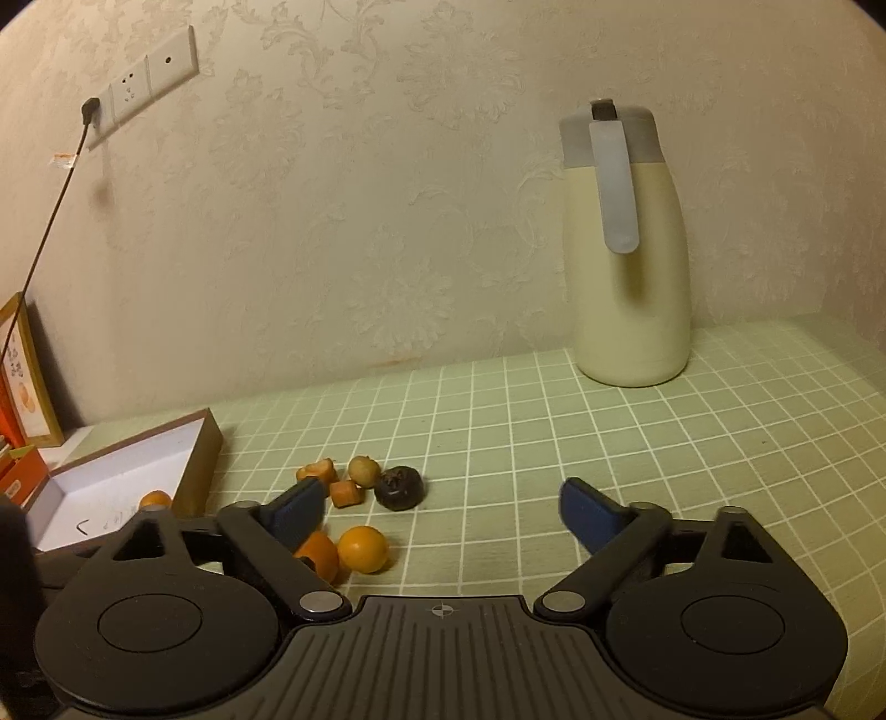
Before the grasp: does the dark fruit located at (398, 488) fit within a 0.022 meters grip aperture? Write 1 for yes and 0 for no.

0

How far is the cream thermos jug located at (623, 191) from the dark fruit located at (398, 488)? (in m)

0.284 meters

What's the depth to the cream thermos jug located at (623, 191)? (in m)

0.269 meters

